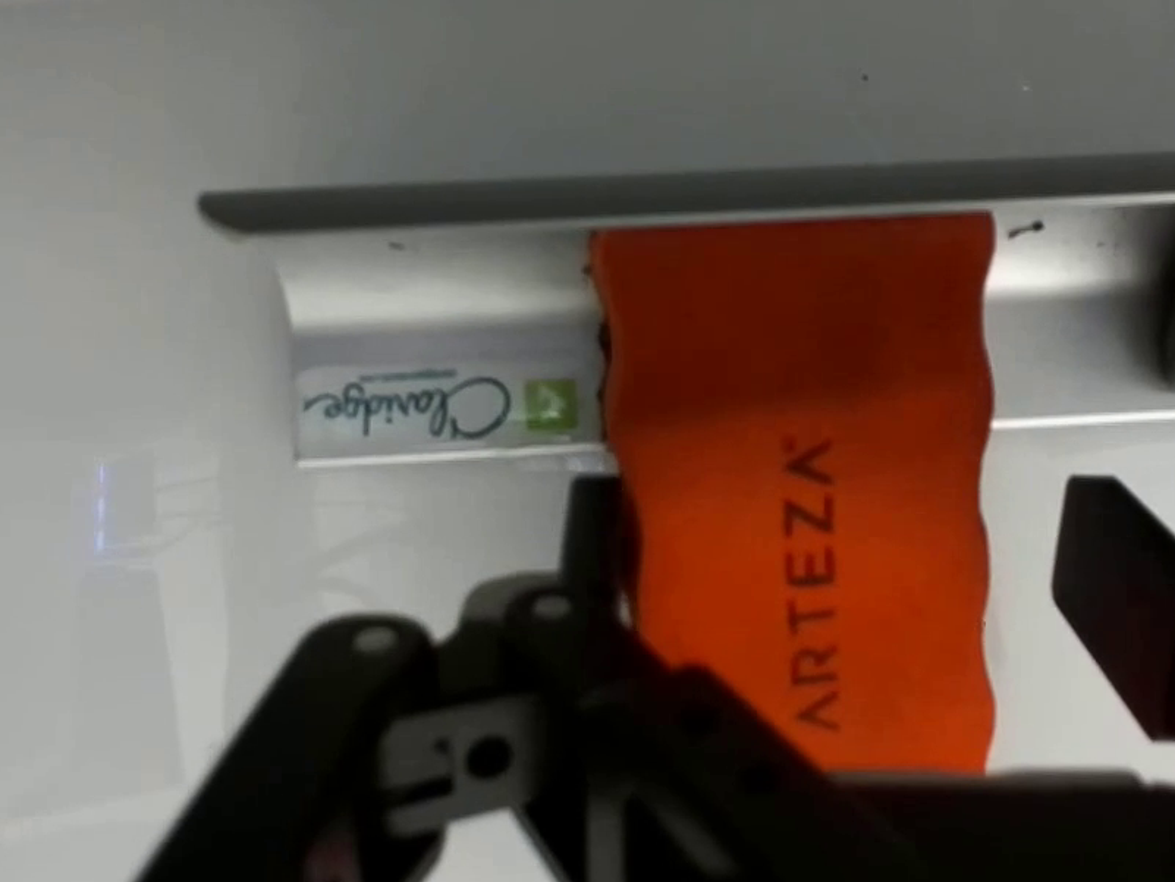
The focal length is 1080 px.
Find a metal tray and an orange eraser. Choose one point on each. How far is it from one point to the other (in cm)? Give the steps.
Metal tray: at (1075, 363), depth ≈ 19.8 cm
Orange eraser: at (819, 350), depth ≈ 15.0 cm
Offset in the image plane ≈ 5.5 cm
Depth offset = 19.8 - 15.0 = 4.8 cm
Distance = sqrt(offset in the image plane^2 + depth offset^2) = sqrt(5.5^2 + 4.8^2) = 7.3 cm
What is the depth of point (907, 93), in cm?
21.0
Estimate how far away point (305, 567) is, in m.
0.210
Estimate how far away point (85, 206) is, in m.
0.201
